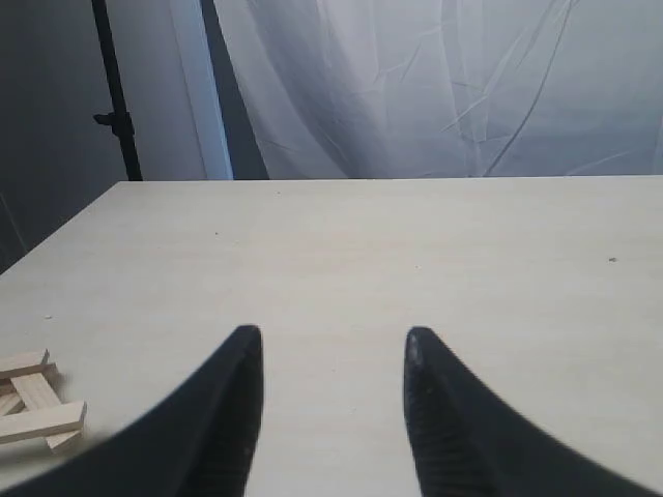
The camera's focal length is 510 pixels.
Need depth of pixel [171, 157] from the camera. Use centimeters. 110.4 cm
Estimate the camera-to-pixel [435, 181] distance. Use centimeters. 67.9 cm
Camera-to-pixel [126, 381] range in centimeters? 38.9 cm
